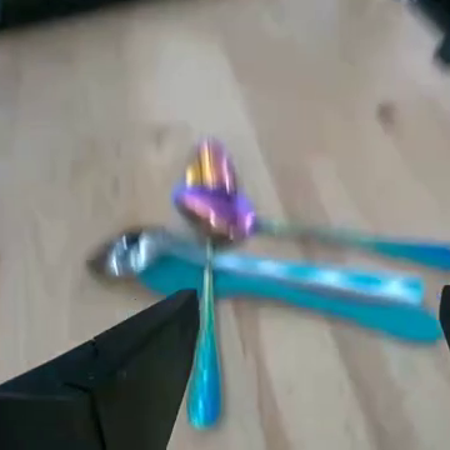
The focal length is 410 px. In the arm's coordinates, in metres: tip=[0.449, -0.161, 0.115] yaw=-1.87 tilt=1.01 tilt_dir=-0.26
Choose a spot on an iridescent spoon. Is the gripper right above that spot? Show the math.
Iridescent spoon: at (210, 206)
Spot straight below the gripper: (316, 406)
Error right in the image: about -0.058 m
Error up in the image: about 0.110 m
Image right, in the arm's axes = (cos(yaw), sin(yaw)) = (cos(-1.87), sin(-1.87)) = (-0.295, -0.956)
Image up, in the arm's axes = (-sin(yaw), cos(yaw)) = (0.956, -0.295)
Move = error right * image right + error up * image up = -0.058 * (-0.295, -0.956) + 0.110 * (0.956, -0.295) = (0.122, 0.023) m
Goal = tip + move = (0.449, -0.161) + (0.122, 0.023) = (0.571, -0.138) m
Distance to move = sqrt(0.122^2 + 0.023^2) = 0.124 m
Lined up (within 0.02 m)? 0.124 >= 0.02, so no
